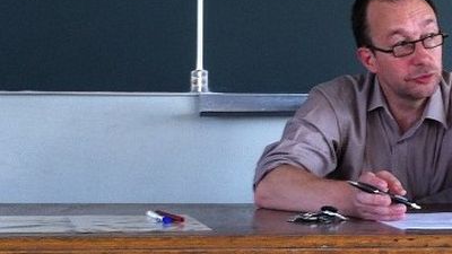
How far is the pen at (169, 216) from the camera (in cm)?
208.2
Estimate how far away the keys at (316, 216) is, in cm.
210.7
